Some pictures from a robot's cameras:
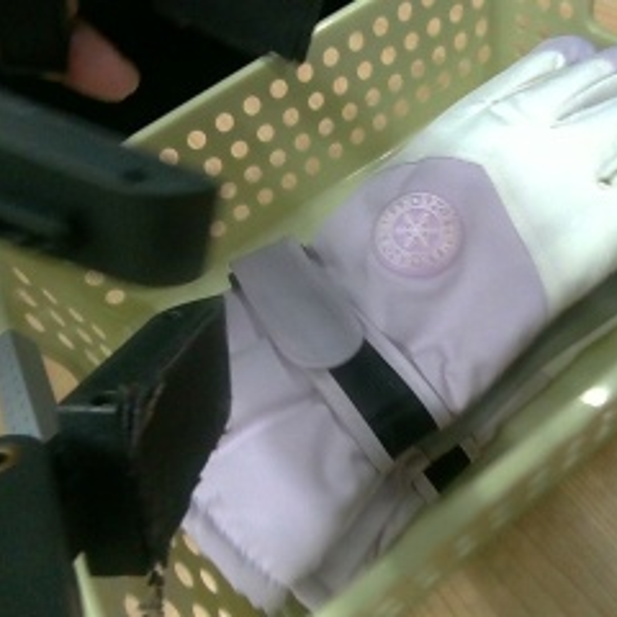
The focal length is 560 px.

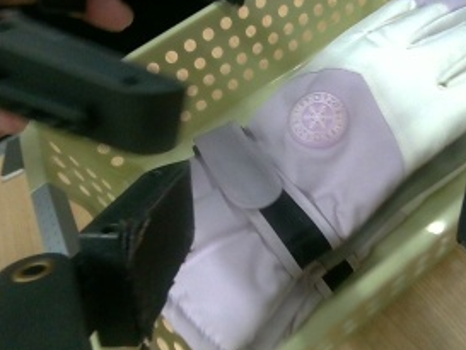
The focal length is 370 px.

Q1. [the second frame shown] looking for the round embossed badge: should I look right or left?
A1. Right.

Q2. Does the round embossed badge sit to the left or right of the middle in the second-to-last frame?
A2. Right.

